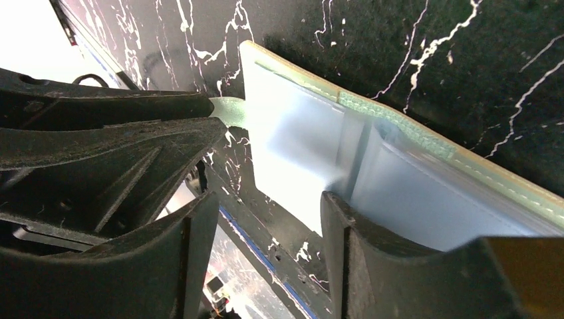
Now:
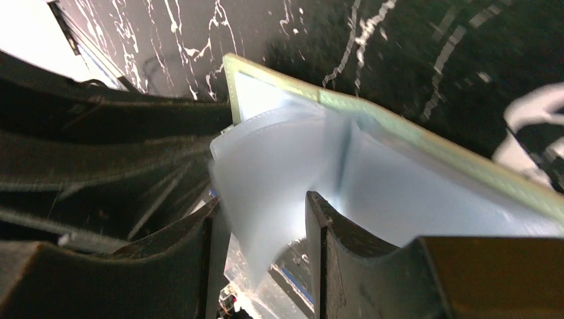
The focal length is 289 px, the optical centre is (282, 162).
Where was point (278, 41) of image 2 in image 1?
[309, 54]
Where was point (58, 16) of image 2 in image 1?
[55, 4]
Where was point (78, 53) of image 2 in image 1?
[75, 43]
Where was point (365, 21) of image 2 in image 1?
[429, 42]
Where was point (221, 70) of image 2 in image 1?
[236, 76]
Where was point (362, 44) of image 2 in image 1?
[419, 66]
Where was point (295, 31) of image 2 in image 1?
[333, 44]
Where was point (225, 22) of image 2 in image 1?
[246, 26]
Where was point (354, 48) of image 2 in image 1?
[410, 72]
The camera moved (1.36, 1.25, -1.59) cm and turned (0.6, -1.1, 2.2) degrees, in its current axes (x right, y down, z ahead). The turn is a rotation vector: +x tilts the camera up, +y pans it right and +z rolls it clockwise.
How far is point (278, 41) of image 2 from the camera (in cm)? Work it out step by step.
Same point in image 1: (309, 54)
Lens distortion: small
Without the rotation = (309, 54) rotated by (-0.6, 1.1, -2.2) degrees = (310, 56)
Parallax in x = 310 - 278 = 32 px
Pixels from centre = 310 - 282 = 28 px
Depth = (focal length * move right - pixels from centre * move ahead) / parallax = (289 * 1.36 - 28 * (-1.59)) / 32 = (393.04 - (-44.52)) / 32 = 437.56 / 32 = 13.7 cm
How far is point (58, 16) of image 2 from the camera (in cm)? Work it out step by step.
Same point in image 1: (55, 4)
Lens distortion: small
Without the rotation = (55, 4) rotated by (-0.6, 1.1, -2.2) degrees = (59, 19)
Parallax in y = 19 - 16 = 3 px, too small to triangulate
Depth by eye ~ 49.9 cm
